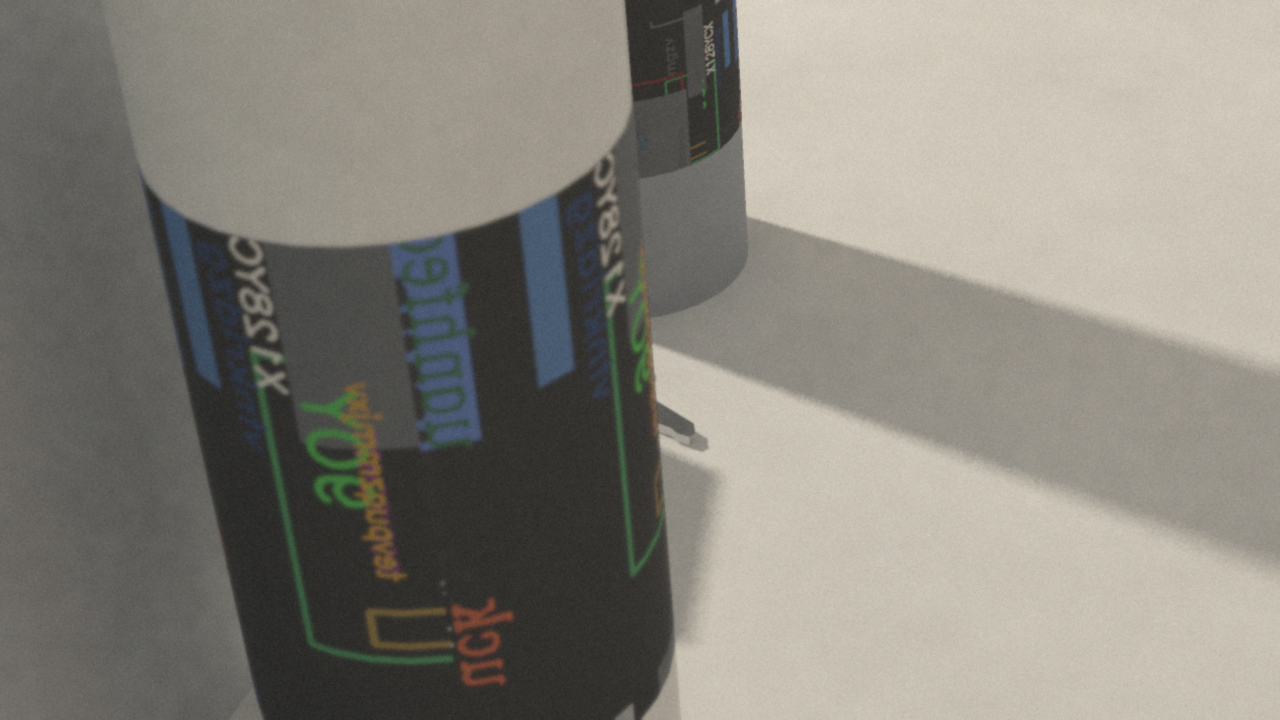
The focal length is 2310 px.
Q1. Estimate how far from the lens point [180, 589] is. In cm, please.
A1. 43.9

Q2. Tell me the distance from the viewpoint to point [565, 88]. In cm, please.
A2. 32.6

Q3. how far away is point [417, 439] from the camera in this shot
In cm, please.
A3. 34.3

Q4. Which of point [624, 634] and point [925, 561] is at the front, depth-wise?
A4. point [624, 634]

